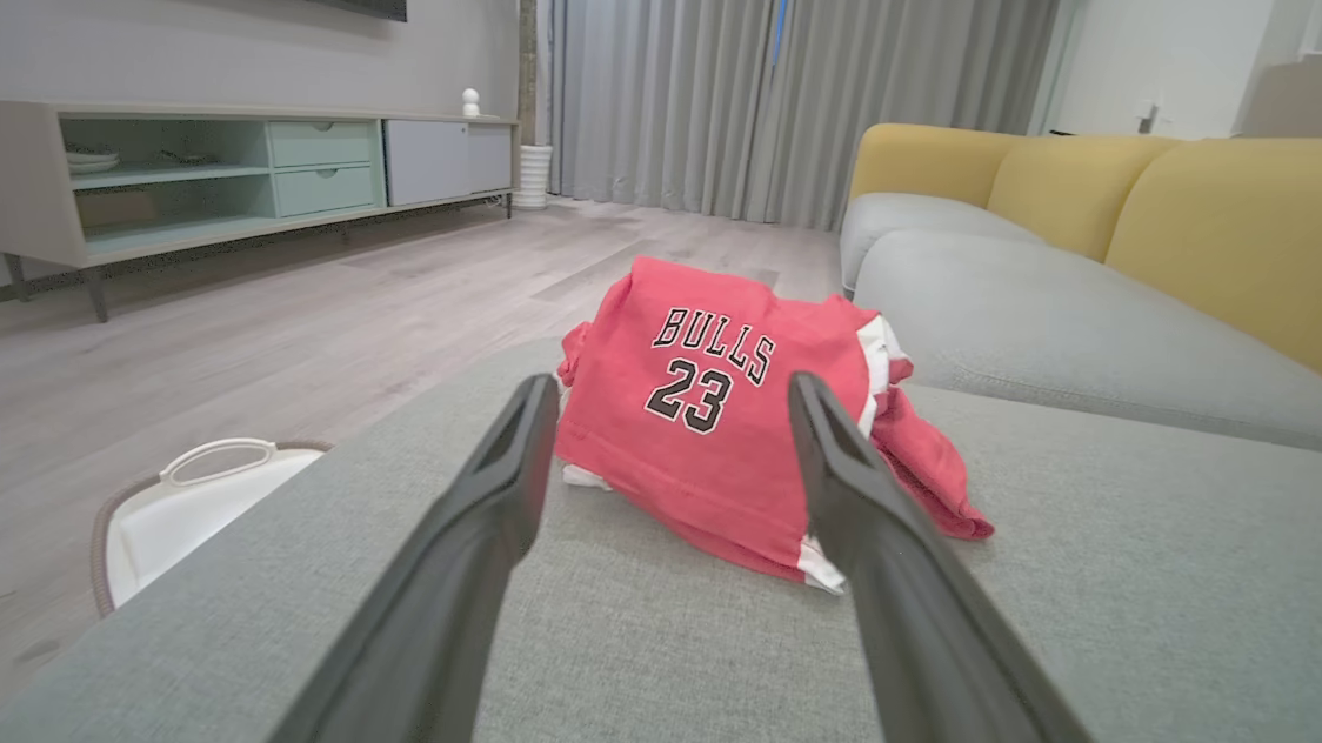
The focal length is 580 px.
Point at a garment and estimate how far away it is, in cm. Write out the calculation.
Position in the image: (687, 356)
Opposite edges: (744, 566), (812, 303)
Apparent span = √((812 - 744)² + (566 - 303)²) = 272 px
True span ≈ 14.1 cm
Depth = focal length · true span / apparent span = 580 · 14.1 / 272 = 30.1 cm
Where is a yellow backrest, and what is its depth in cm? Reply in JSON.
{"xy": [1267, 229], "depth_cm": 94.6}
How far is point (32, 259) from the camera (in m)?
1.38
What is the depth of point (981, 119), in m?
3.21
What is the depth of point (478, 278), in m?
1.96
